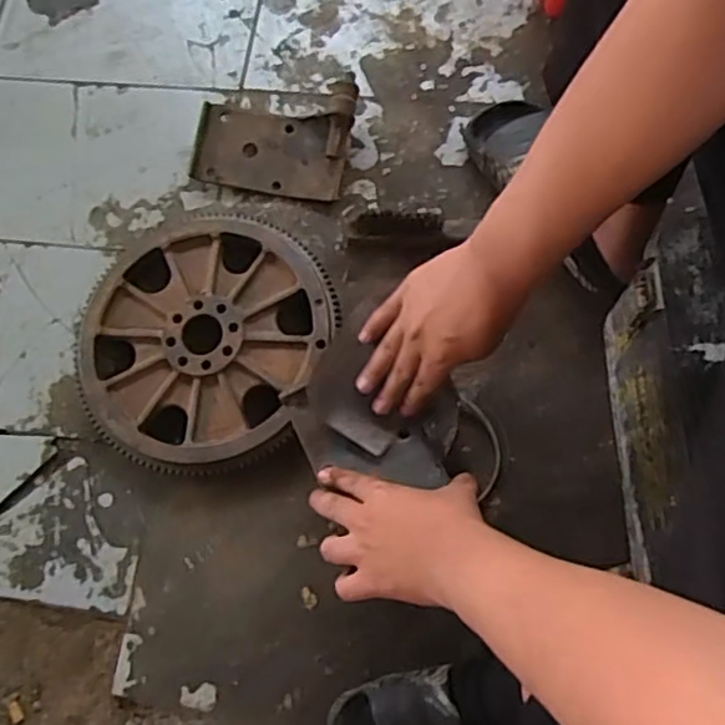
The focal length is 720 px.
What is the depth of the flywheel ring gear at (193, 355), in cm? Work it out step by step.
Edges: (213, 206), (211, 471)
True size: about 31.7 cm
Apparent size = sqrt((213 - 211)^2 + (471 - 206)^2) = 265 px
Depth = focal length * true size / apparent size = 720 * 31.7 / 265 = 86.1 cm
